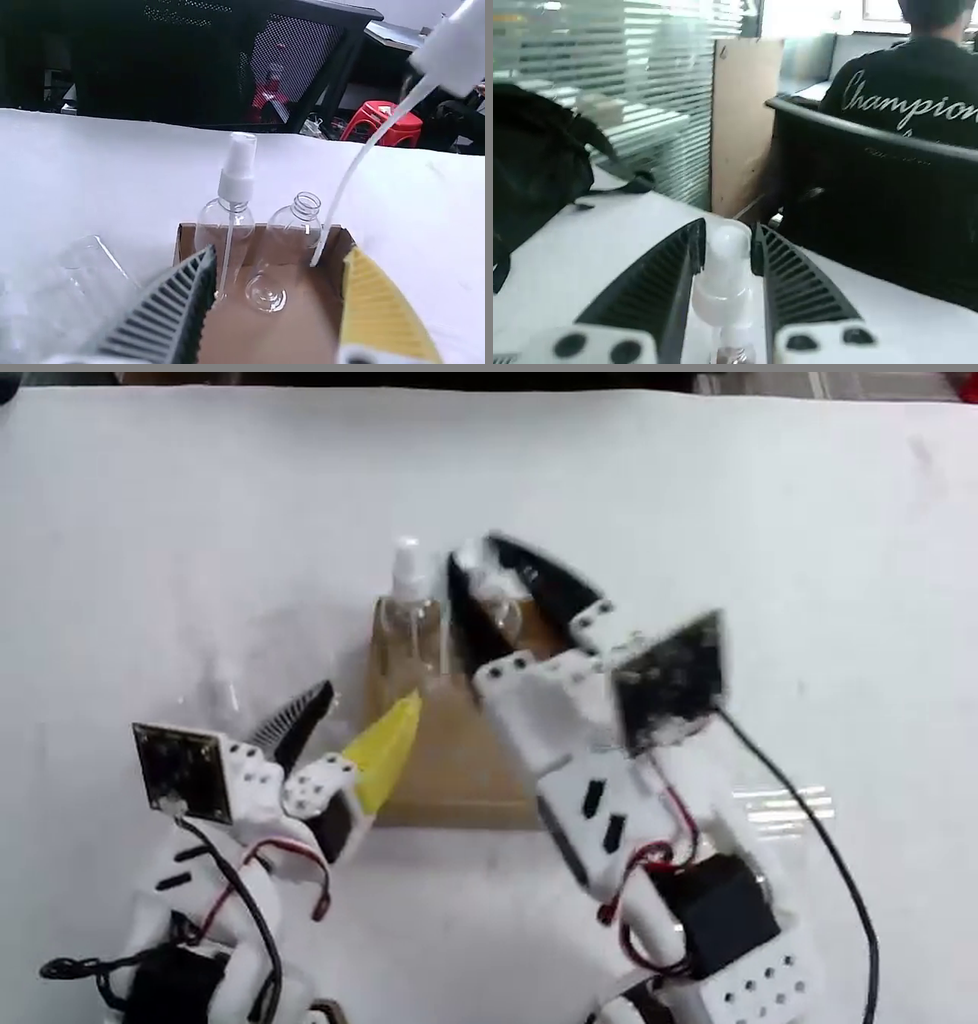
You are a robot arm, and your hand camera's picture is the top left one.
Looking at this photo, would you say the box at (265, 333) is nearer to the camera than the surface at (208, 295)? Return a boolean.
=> False
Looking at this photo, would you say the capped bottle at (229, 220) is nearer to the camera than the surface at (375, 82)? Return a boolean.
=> True
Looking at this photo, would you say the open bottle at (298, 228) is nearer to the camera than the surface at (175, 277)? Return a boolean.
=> False
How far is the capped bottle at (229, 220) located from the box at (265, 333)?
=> Approx. 13 cm.
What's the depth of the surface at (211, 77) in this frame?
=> Approx. 72 cm.
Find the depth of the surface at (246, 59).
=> Approx. 70 cm.
